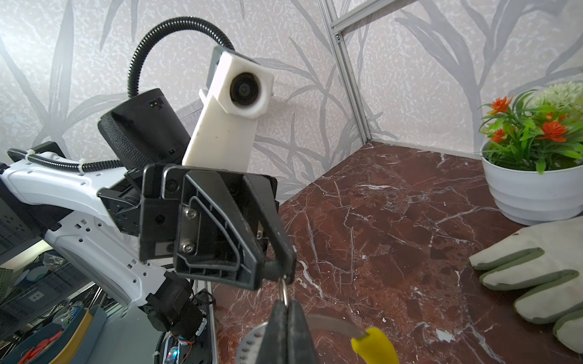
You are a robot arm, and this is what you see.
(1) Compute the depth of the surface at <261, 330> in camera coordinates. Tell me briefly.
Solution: 42.0 centimetres.
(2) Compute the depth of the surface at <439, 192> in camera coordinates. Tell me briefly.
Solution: 51.5 centimetres.
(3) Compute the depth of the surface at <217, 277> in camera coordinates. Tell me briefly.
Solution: 11.9 centimetres.
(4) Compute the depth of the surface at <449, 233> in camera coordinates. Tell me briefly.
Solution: 42.7 centimetres.
